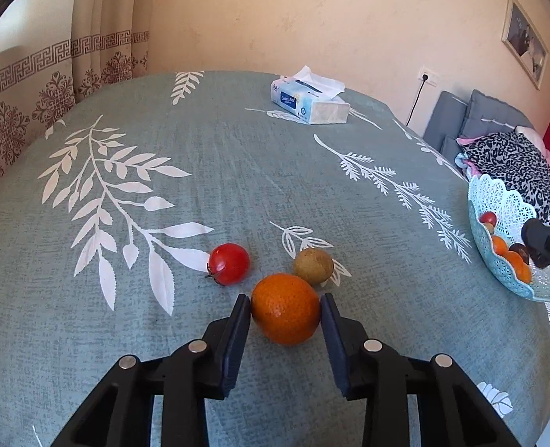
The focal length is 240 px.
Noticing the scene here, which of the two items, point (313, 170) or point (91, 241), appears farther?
point (313, 170)

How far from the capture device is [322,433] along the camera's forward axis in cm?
9.3

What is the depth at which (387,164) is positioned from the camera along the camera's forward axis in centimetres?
32.9

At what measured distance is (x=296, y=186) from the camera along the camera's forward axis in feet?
0.815

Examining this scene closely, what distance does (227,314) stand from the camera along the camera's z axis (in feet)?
0.465

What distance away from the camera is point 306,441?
3.53 inches

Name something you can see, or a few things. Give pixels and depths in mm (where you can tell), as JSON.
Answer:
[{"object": "orange", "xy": [286, 308], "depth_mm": 106}, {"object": "table", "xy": [209, 168], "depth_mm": 247}, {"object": "basket", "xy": [495, 215]}, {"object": "red tomato", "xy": [228, 263], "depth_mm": 148}, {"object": "brown-green kiwi", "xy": [313, 265], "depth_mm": 155}, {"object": "tissue box", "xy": [309, 98], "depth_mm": 346}]

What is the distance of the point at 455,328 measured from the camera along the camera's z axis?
14.8 centimetres

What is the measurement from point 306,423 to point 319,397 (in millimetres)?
18

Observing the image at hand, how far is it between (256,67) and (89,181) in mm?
1047

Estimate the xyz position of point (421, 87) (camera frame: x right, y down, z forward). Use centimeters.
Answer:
(90.8, -88.4, 113.4)

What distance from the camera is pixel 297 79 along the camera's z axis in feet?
1.328

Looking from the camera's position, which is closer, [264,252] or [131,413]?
[131,413]

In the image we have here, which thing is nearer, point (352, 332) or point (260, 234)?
point (352, 332)

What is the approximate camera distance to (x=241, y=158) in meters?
0.269

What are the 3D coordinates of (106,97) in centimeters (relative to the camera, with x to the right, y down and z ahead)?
(-36.1, -27.5, 36.9)

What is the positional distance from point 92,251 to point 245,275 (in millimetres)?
127

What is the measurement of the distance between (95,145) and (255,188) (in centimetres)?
23.9
